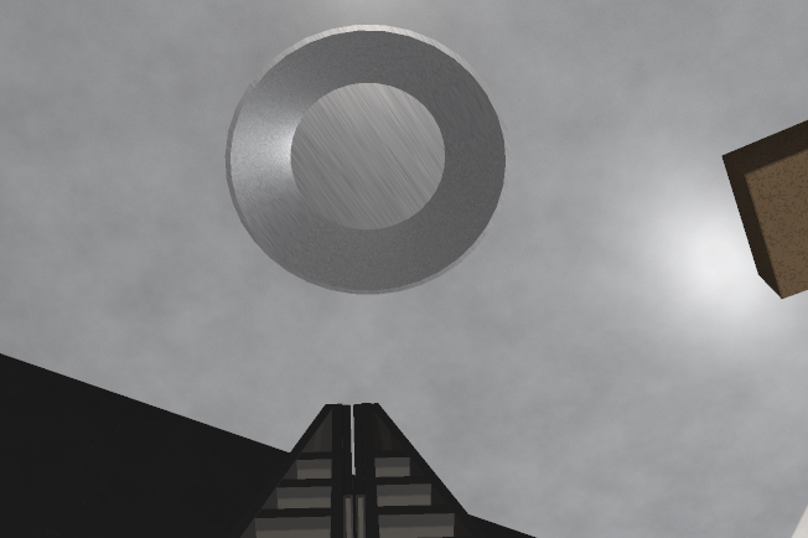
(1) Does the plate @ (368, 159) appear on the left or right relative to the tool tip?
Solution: Hmm, right.
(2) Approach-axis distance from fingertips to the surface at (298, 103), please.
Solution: I'd say 28.4cm.
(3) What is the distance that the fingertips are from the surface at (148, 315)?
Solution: It measures 35.5cm.
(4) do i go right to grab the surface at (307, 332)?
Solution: no
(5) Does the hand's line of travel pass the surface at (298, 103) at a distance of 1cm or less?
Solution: no
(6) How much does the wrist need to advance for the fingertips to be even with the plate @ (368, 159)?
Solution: It's 28.7cm.
